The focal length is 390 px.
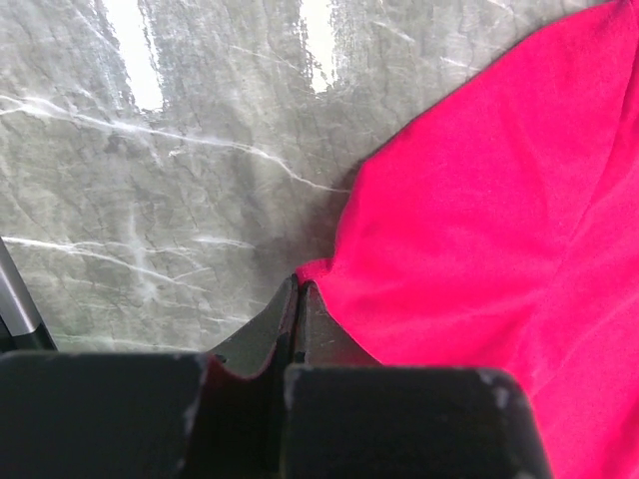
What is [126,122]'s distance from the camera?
0.499 ft

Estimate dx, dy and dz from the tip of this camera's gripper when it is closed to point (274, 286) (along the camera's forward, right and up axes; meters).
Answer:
(0.046, -0.016, -0.005)

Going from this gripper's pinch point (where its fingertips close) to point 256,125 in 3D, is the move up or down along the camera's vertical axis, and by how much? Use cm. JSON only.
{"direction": "up", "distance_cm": 6.6}

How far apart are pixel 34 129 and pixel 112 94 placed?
0.033m

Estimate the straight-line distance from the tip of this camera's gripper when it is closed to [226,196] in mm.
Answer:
56

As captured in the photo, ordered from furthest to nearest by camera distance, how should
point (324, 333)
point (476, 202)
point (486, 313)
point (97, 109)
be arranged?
point (486, 313) > point (476, 202) > point (97, 109) > point (324, 333)

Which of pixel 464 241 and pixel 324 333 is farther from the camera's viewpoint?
pixel 464 241

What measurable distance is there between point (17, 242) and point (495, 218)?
0.718ft

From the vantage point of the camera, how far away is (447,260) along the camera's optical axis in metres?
0.197

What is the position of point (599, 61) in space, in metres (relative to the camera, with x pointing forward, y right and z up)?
(0.168, 0.123, 0.079)

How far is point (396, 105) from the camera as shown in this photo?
0.168m

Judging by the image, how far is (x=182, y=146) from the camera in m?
0.160

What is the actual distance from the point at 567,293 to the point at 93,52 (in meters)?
0.261

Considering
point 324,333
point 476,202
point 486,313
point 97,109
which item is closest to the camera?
point 324,333

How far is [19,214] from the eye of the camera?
0.523 ft

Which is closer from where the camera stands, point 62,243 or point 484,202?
point 62,243

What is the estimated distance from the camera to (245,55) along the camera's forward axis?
0.492ft

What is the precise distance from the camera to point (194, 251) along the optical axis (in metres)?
0.180

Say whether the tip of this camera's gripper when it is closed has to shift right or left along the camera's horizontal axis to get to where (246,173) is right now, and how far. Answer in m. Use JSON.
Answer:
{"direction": "left", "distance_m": 0.025}

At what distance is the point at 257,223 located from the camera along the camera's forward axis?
17.9cm

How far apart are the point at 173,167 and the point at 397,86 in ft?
0.330

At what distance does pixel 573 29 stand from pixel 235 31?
14.1cm

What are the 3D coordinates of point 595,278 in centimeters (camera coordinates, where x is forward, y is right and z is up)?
(22.3, 16.0, -2.1)

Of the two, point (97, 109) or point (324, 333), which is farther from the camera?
point (97, 109)

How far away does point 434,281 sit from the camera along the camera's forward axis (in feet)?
0.652

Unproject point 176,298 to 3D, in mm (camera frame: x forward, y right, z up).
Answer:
(188, -68, -27)

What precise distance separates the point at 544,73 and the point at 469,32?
39mm
